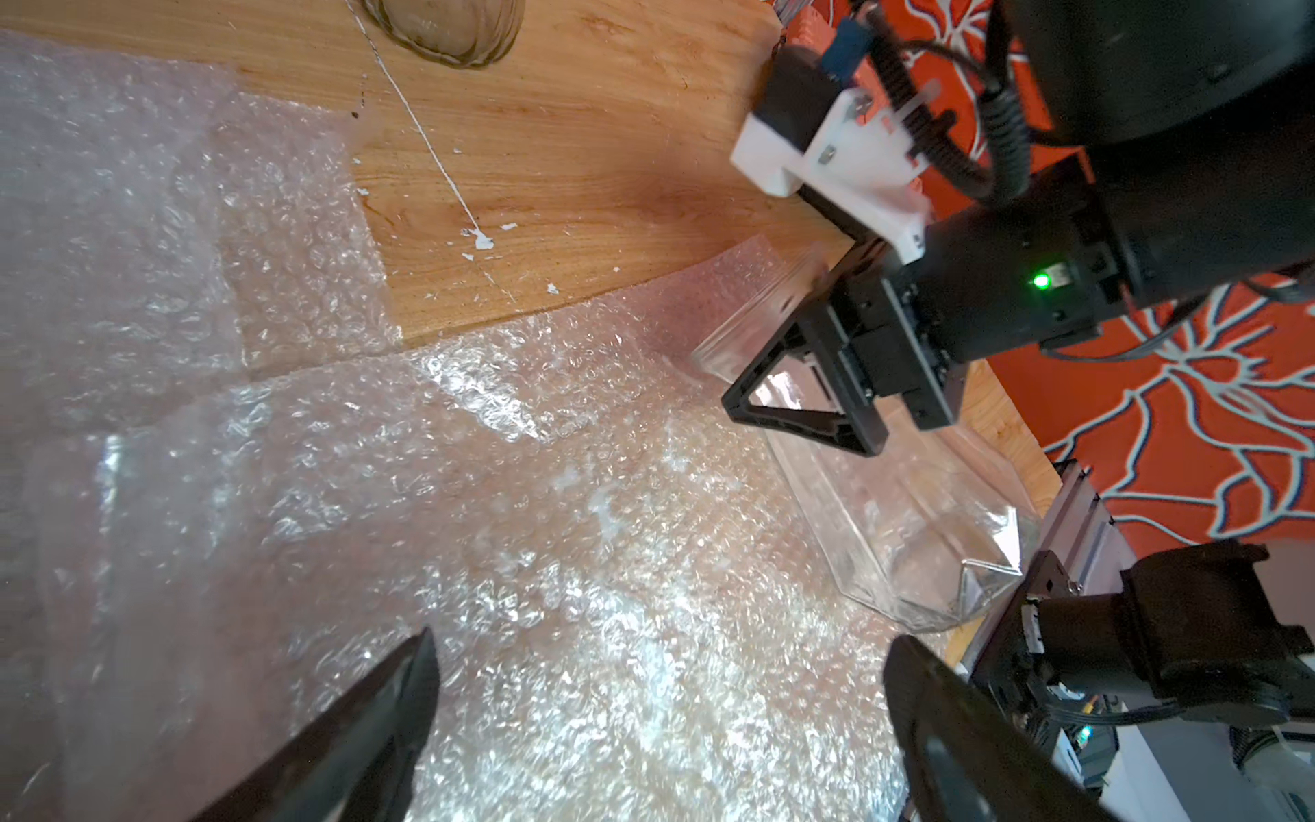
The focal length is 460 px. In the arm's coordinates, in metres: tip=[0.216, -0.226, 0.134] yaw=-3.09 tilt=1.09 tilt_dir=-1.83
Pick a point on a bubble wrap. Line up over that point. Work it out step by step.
Bubble wrap: at (194, 269)
Where the gripper would land: (518, 672)
Offset right in the picture ≈ -0.146 m
Offset up in the picture ≈ 0.125 m
Picture right, in the arm's axes = (cos(yaw), sin(yaw)) = (cos(-3.09), sin(-3.09)) = (-0.999, -0.052)
Picture up, in the arm's axes = (-sin(yaw), cos(yaw)) = (0.052, -0.999)
Move = offset right × picture right + offset up × picture up = -0.146 × (-0.999, -0.052) + 0.125 × (0.052, -0.999) = (0.152, -0.117) m
New position = tip + move = (0.216, -0.226) + (0.152, -0.117) = (0.368, -0.343) m
Length of the move = √(0.152² + (-0.117)²) = 0.192 m
Lined up before moving (within 0.02 m)? 0.192 ≥ 0.02, so no
